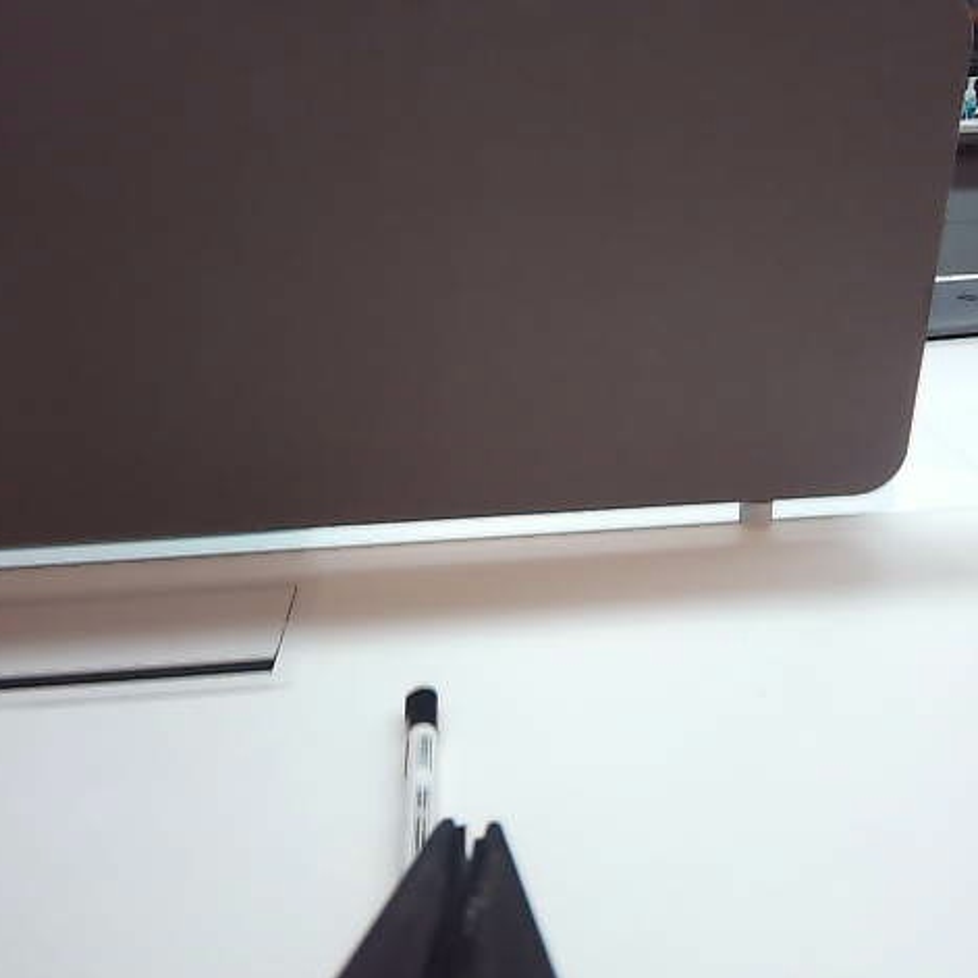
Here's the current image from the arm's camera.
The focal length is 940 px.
> quick check: the marker at x=420, y=775 left or right of the tool tip
Left
> In the direction the fingers point, how far is the marker at x=420, y=775 ahead of the jaws in cm?
About 24.5 centimetres
